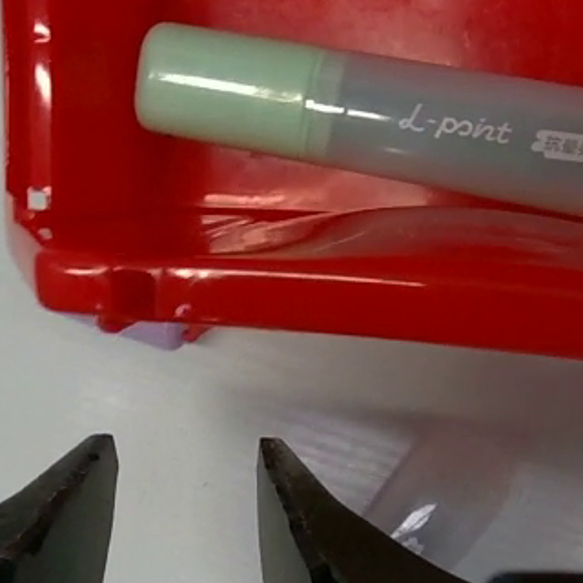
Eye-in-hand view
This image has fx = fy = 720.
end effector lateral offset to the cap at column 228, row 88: Right by 9 millimetres.
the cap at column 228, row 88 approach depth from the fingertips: 61 millimetres.
